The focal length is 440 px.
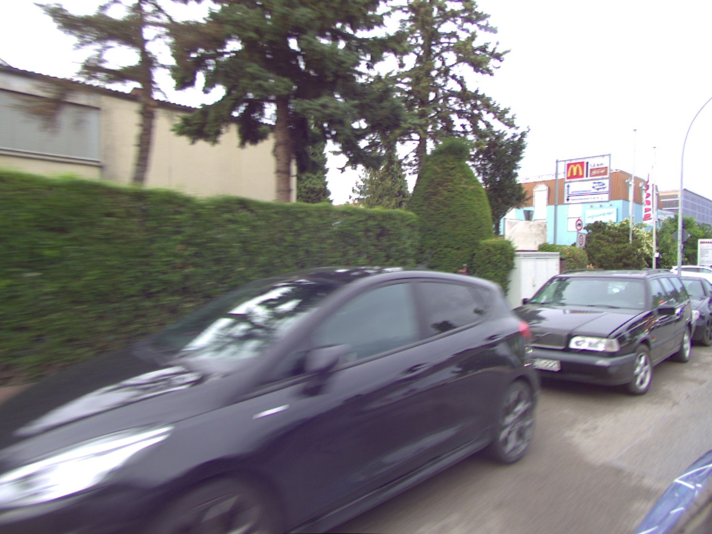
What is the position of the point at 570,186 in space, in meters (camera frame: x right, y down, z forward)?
(6.59, -2.39, 13.93)

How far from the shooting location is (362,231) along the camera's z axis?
7.12m

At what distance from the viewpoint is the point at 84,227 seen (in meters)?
4.44

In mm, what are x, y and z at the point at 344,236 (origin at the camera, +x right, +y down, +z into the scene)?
(-190, -468, 6920)

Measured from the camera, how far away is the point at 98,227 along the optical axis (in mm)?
4672

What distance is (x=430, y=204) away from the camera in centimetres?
1010

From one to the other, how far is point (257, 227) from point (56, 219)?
233cm

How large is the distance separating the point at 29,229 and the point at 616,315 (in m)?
6.43

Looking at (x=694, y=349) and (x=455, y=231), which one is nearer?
(x=694, y=349)

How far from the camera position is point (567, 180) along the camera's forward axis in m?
13.9

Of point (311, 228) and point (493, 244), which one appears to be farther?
point (493, 244)

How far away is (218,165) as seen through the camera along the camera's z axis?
50.5 ft

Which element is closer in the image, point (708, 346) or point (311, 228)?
point (311, 228)

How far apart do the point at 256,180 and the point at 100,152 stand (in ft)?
17.2

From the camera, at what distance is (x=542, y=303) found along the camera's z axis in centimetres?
640

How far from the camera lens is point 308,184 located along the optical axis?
22.9 metres

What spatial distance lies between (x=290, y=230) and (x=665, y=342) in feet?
16.7

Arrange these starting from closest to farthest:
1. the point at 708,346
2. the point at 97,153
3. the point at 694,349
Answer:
the point at 694,349 < the point at 708,346 < the point at 97,153

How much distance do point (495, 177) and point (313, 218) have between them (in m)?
9.45

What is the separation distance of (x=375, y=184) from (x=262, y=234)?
32.9 metres

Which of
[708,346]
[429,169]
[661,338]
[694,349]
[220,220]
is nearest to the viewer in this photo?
[220,220]

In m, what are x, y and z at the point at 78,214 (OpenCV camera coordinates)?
(-2.86, -0.52, 4.39)

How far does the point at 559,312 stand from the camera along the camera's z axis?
18.7 ft
